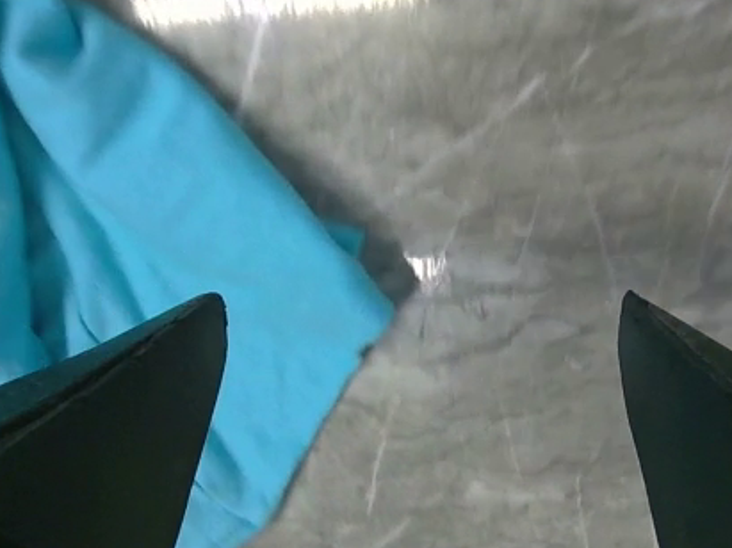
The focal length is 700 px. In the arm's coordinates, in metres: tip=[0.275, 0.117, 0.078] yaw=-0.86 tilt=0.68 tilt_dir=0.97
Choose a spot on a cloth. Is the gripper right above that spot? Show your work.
Cloth: at (59, 189)
Where the gripper would land: (473, 238)
Offset right in the picture ≈ -0.135 m
Offset up in the picture ≈ 0.012 m
Picture right, in the arm's axes = (cos(yaw), sin(yaw)) = (cos(-0.86), sin(-0.86)) = (0.652, -0.758)
Picture up, in the arm's axes = (-sin(yaw), cos(yaw)) = (0.758, 0.652)
Move = offset right × picture right + offset up × picture up = -0.135 × (0.652, -0.758) + 0.012 × (0.758, 0.652) = (-0.079, 0.110) m
Goal = tip + move = (0.275, 0.117) + (-0.079, 0.110) = (0.196, 0.227) m
Length of the move = √((-0.079)² + 0.110²) = 0.135 m
Lined up (within 0.02 m)? 0.135 ≥ 0.02, so no
